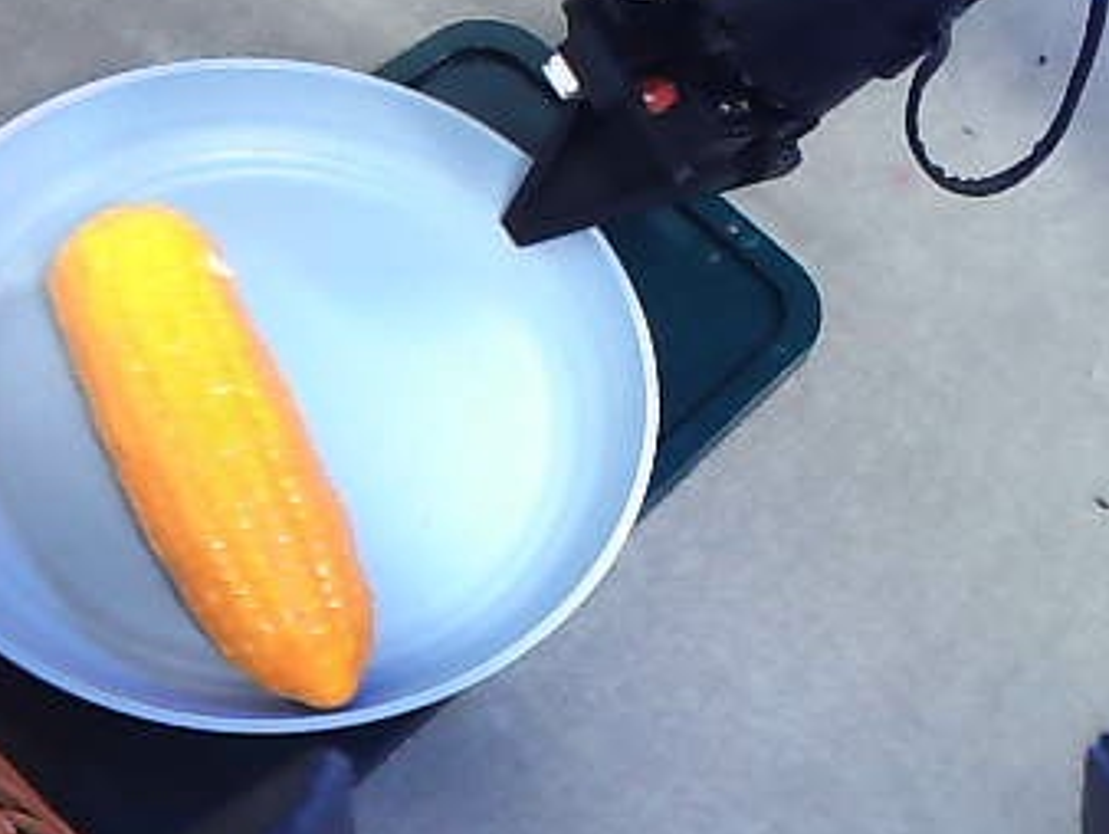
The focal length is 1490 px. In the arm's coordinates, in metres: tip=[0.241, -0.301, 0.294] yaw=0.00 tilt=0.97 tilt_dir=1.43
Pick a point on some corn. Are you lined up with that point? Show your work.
Corn: pixel (208, 451)
Spot straight below the gripper: below the picture
Offset right in the picture ≈ -0.089 m
Offset up in the picture ≈ 0.162 m
Picture right, in the arm's axes = (cos(yaw), sin(yaw)) = (cos(0.00), sin(0.00)) = (1.000, 0.000)
Picture up, in the arm's axes = (-sin(yaw), cos(yaw)) = (0.000, 1.000)
Move = offset right × picture right + offset up × picture up = -0.089 × (1.000, 0.000) + 0.162 × (0.000, 1.000) = (-0.089, 0.162) m
New position = tip + move = (0.241, -0.301) + (-0.089, 0.162) = (0.152, -0.139) m
Length of the move = √((-0.089)² + 0.162²) = 0.185 m
Lined up (within 0.02 m)? 0.185 ≥ 0.02, so no
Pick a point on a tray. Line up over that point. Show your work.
Tray: pixel (753, 293)
Spot straight below the gripper: below the picture
Offset right in the picture ≈ 0.061 m
Offset up in the picture ≈ 0.266 m
Picture right, in the arm's axes = (cos(yaw), sin(yaw)) = (cos(0.00), sin(0.00)) = (1.000, 0.000)
Picture up, in the arm's axes = (-sin(yaw), cos(yaw)) = (0.000, 1.000)
Move = offset right × picture right + offset up × picture up = 0.061 × (1.000, 0.000) + 0.266 × (0.000, 1.000) = (0.061, 0.266) m
New position = tip + move = (0.241, -0.301) + (0.061, 0.266) = (0.302, -0.035) m
Length of the move = √(0.061² + 0.266²) = 0.273 m
Lined up to begin with (within 0.02 m)? 0.273 ≥ 0.02, so no
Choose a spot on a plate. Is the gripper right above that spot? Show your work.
Plate: pixel (470, 356)
Spot straight below the gripper: below the picture
Offset right in the picture ≈ -0.028 m
Offset up in the picture ≈ 0.227 m
Picture right, in the arm's axes = (cos(yaw), sin(yaw)) = (cos(0.00), sin(0.00)) = (1.000, 0.000)
Picture up, in the arm's axes = (-sin(yaw), cos(yaw)) = (0.000, 1.000)
Move = offset right × picture right + offset up × picture up = -0.028 × (1.000, 0.000) + 0.227 × (0.000, 1.000) = (-0.028, 0.227) m
New position = tip + move = (0.241, -0.301) + (-0.028, 0.227) = (0.213, -0.074) m
Length of the move = √((-0.028)² + 0.227²) = 0.229 m
Lined up (within 0.02 m)? 0.229 ≥ 0.02, so no
